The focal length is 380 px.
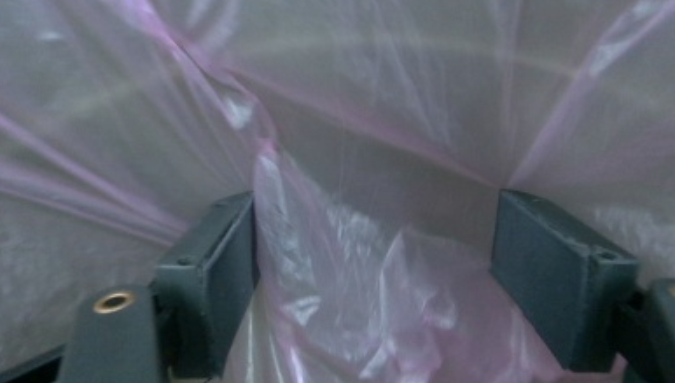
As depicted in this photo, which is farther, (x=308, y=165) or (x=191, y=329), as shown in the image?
(x=308, y=165)

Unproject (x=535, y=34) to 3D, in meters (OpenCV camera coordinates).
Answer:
(0.050, -0.040, 0.094)

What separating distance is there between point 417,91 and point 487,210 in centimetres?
4.2

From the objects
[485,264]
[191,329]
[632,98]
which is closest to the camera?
[191,329]

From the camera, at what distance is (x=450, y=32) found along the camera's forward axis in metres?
0.094

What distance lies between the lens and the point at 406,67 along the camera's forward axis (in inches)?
3.79

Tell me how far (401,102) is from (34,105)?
0.334ft

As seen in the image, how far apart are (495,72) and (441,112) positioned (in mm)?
17

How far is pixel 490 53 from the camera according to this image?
95mm

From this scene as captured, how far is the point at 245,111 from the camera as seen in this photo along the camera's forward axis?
0.327 feet

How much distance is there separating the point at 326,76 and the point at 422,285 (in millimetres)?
67

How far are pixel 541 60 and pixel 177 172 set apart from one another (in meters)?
0.103

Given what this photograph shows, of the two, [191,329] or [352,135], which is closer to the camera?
[191,329]

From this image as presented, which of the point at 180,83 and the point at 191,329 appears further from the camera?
the point at 180,83

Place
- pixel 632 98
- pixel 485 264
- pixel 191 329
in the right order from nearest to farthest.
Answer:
pixel 191 329, pixel 632 98, pixel 485 264

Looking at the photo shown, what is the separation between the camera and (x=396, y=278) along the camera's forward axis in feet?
0.371

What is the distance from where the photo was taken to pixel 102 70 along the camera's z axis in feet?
0.342

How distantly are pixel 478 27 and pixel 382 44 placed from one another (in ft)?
0.080

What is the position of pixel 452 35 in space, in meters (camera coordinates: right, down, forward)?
(0.029, -0.039, 0.094)

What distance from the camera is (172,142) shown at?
106 mm

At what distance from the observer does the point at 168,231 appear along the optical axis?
0.374 feet

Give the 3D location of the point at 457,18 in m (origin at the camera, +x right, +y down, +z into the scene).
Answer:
(0.030, -0.043, 0.094)

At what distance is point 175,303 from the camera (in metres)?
0.068
